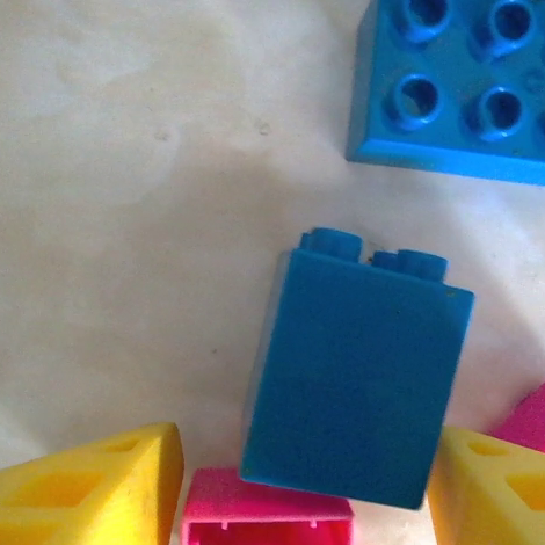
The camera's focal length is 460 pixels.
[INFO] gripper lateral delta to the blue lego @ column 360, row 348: Right: 0.9 cm.
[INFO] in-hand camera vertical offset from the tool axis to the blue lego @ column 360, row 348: Up: 3.0 cm.
